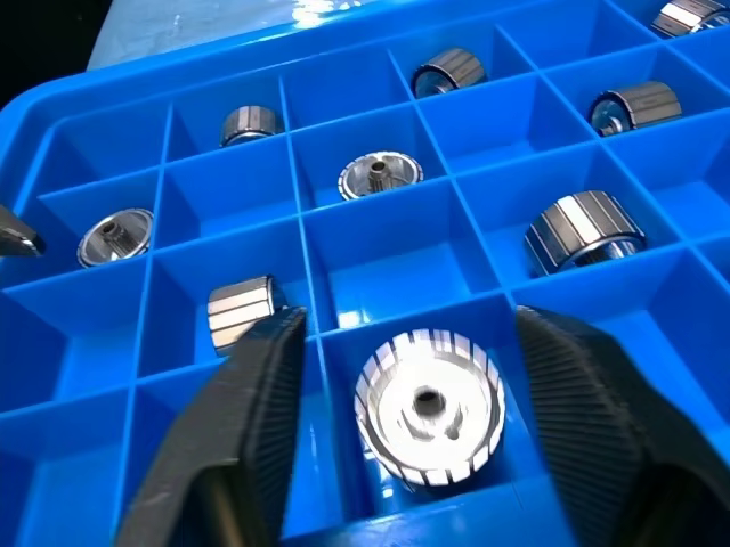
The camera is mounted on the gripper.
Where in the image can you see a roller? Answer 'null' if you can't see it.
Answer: (430, 407)
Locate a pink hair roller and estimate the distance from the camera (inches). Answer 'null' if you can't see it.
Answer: null
